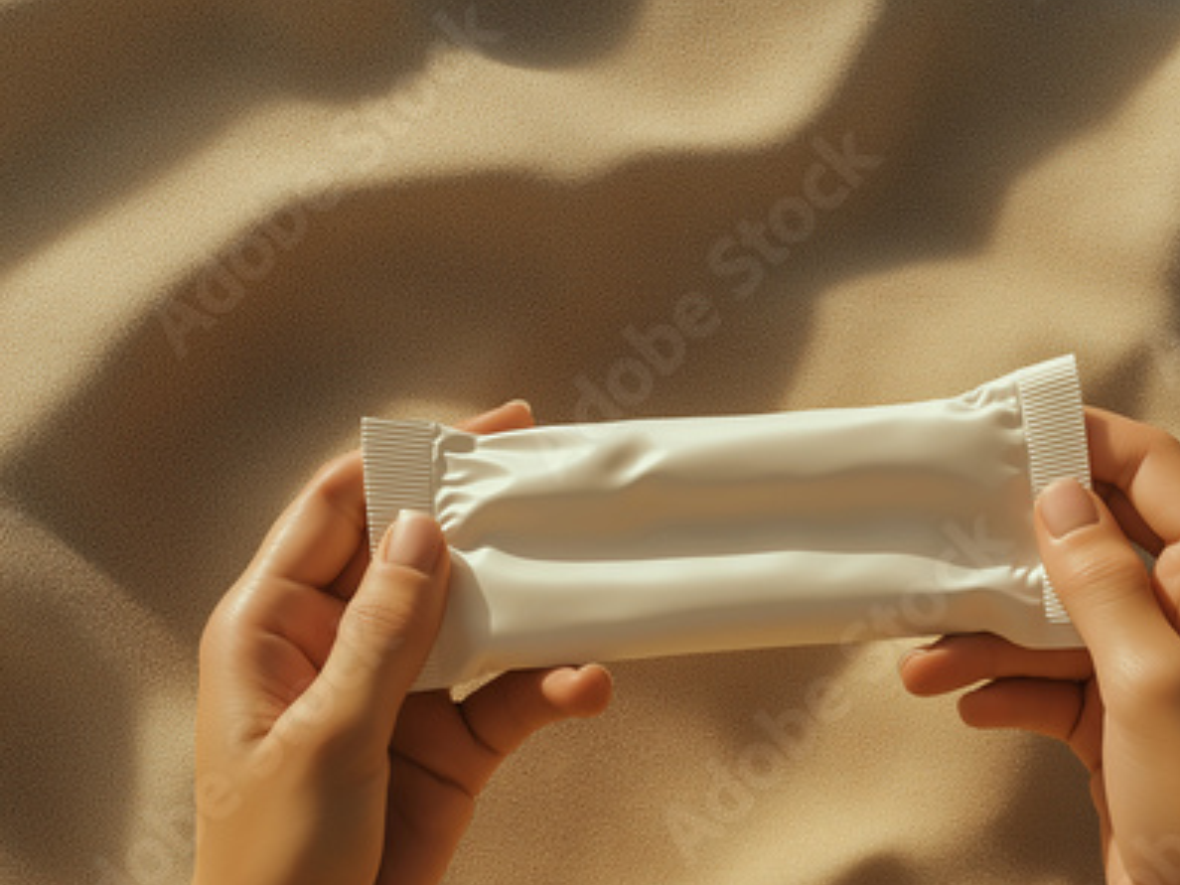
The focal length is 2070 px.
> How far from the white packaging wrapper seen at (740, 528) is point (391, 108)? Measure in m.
approx. 0.173 meters
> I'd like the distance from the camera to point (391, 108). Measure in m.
approx. 0.576 meters
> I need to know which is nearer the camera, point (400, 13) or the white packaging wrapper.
the white packaging wrapper
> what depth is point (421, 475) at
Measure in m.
approx. 0.494 meters
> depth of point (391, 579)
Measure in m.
approx. 0.478 meters
